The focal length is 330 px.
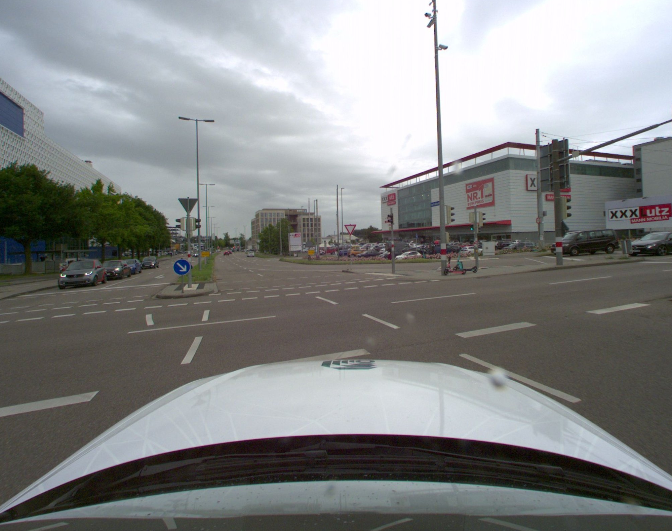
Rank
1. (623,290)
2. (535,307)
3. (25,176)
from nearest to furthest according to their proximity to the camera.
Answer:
(535,307) < (623,290) < (25,176)

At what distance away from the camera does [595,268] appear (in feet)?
45.3

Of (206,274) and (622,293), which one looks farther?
(206,274)

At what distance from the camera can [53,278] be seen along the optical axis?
102ft

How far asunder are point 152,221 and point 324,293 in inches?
3182

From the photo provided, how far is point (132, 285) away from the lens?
19435 millimetres

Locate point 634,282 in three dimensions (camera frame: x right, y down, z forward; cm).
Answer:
(859, 48, 922)

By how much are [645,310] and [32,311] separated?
1642 centimetres

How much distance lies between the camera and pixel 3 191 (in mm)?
28751

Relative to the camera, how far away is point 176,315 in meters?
8.67

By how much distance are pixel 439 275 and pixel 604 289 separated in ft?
22.2

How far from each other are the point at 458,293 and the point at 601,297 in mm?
3276

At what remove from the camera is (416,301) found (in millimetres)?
8590

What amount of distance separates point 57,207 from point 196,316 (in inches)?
1279

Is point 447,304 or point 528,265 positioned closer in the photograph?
point 447,304

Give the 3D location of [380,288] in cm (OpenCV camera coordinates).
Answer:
(157, 76, 1134)

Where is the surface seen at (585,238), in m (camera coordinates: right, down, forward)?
(19.38, -2.05, 24.69)

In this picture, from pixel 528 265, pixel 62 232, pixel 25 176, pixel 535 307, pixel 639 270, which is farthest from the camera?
pixel 62 232

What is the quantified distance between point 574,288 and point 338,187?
3915cm

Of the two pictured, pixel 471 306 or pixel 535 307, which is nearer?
pixel 535 307

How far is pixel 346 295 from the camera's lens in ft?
33.8

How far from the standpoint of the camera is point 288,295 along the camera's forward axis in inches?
441

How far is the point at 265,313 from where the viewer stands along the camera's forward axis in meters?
8.24
